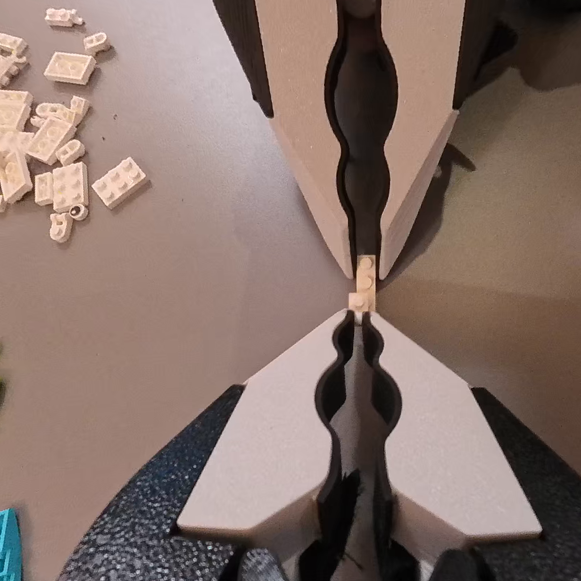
Is pixel (270, 34) located more distant from the camera compared to pixel (167, 186)? No
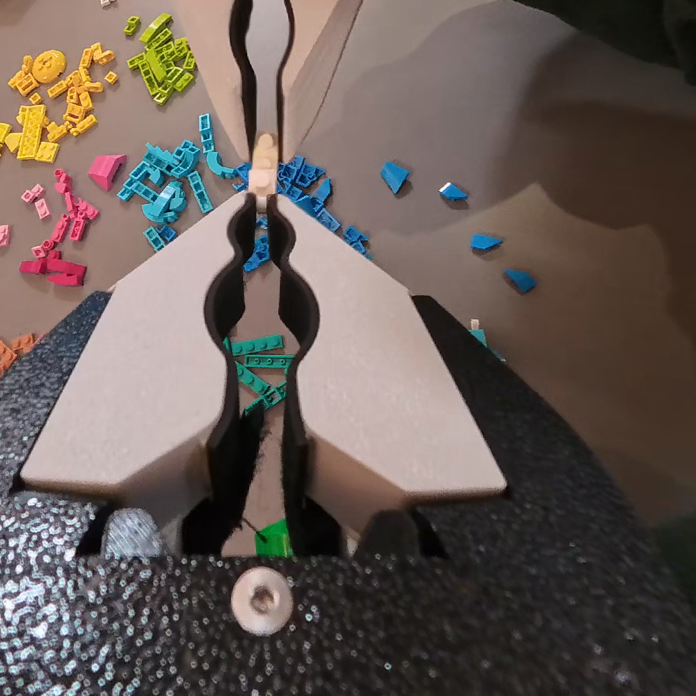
Is pixel (277, 523) located more distant from the camera compared to pixel (68, 95)? No
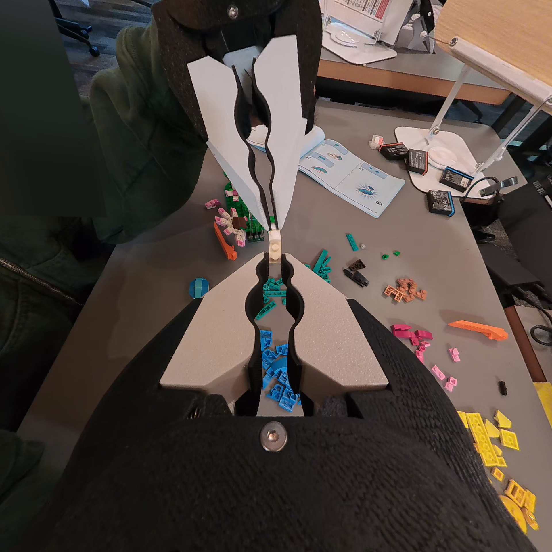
Is the open instruction booklet located at (352, 176) located more distant from the camera compared to pixel (283, 122)? Yes
